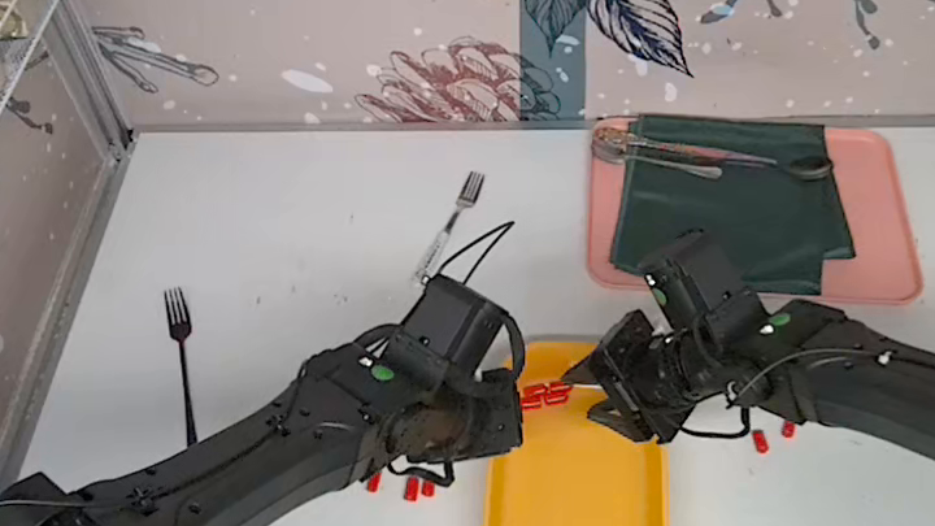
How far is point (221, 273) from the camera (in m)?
1.111
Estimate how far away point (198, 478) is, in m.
0.499
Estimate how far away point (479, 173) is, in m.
1.172
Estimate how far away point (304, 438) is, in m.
0.558
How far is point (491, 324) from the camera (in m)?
0.699
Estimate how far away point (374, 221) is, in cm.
113.3
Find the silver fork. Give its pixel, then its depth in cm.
(470, 194), 115.8 cm
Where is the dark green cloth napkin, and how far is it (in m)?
(691, 191), 1.168 m
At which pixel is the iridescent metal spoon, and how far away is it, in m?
(618, 146), 1.205 m
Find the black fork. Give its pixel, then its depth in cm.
(175, 301), 105.1 cm
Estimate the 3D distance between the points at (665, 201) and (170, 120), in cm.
66.8
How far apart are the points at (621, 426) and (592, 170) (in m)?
0.424
